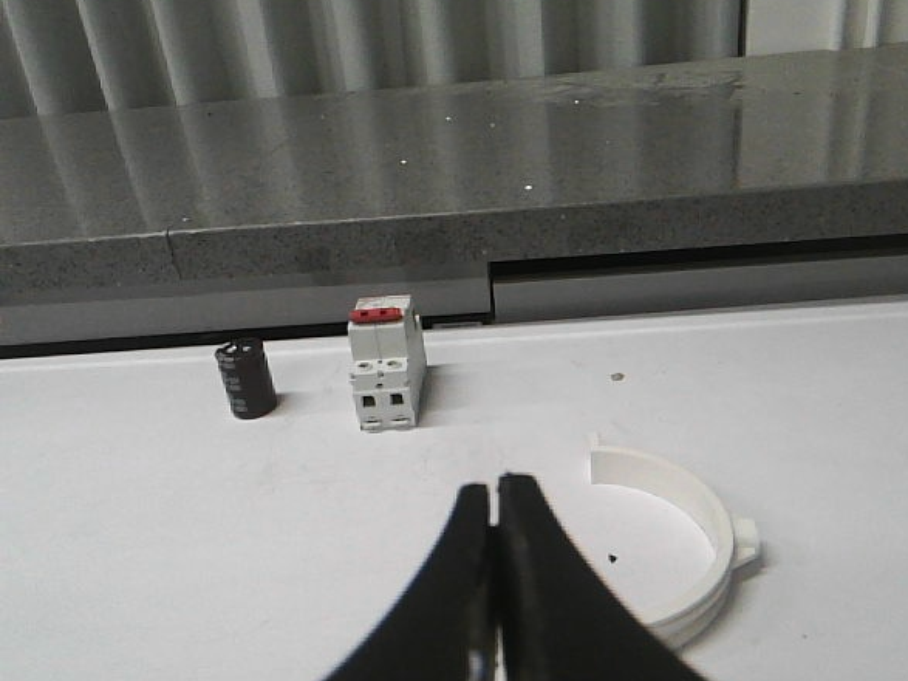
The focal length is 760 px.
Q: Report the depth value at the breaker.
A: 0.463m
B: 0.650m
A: A
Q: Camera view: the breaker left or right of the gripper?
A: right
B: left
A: B
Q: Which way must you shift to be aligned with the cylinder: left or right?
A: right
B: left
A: B
